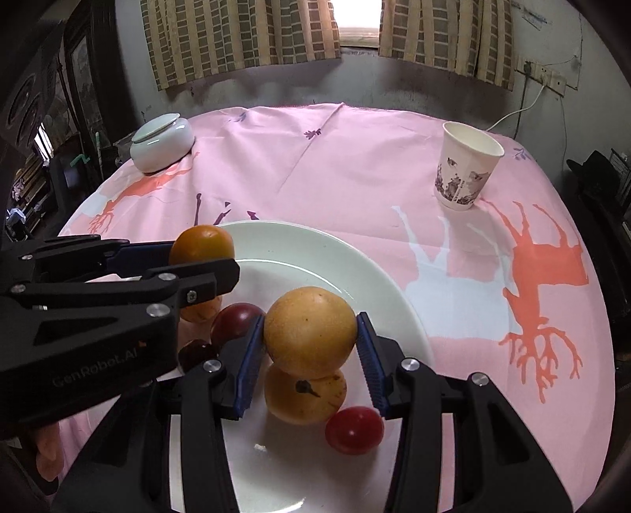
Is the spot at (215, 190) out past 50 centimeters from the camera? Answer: Nope.
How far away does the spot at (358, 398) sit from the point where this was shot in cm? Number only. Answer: 13.2
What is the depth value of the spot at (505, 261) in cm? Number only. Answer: 17.8
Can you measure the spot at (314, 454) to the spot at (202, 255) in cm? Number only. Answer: 13.5
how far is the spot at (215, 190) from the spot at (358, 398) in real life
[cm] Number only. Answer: 27.9
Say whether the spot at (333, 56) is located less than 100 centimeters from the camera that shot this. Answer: Yep.
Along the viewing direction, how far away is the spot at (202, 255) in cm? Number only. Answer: 12.0
